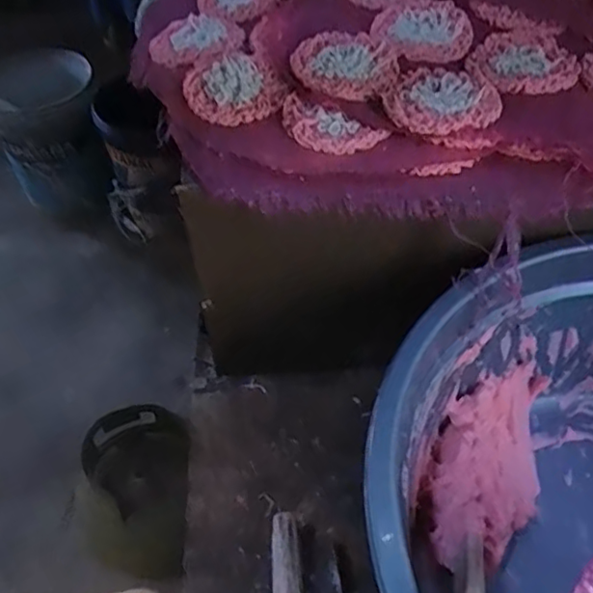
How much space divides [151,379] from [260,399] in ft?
3.810

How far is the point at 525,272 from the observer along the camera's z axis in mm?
465

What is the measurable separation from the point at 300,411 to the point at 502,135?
29.4 centimetres

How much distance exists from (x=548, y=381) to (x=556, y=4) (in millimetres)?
320

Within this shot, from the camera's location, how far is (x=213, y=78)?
0.457 meters

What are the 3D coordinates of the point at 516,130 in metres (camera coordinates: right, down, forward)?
(0.148, -0.112, 0.425)

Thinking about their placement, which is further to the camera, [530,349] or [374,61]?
[530,349]

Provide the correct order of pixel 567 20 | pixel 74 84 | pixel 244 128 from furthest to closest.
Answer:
pixel 74 84, pixel 567 20, pixel 244 128

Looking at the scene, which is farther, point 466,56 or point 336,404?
point 336,404

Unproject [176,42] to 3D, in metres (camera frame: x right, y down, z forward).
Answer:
(-0.096, -0.203, 0.505)

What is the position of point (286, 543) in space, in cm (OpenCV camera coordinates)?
(-0.7, 17.9, 45.6)

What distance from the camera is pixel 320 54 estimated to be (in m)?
0.469

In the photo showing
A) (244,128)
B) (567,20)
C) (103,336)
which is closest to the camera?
(244,128)

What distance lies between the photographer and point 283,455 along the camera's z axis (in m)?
0.556

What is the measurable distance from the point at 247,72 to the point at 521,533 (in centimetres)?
41.8

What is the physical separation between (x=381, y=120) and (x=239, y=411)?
0.958 feet

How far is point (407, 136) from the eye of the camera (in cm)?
42.0

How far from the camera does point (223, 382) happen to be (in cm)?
60.0

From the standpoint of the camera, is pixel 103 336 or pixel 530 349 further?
pixel 103 336

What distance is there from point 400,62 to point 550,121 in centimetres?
11.7

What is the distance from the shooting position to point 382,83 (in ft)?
1.486

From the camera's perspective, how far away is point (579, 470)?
537 millimetres

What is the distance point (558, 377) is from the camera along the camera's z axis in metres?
0.562
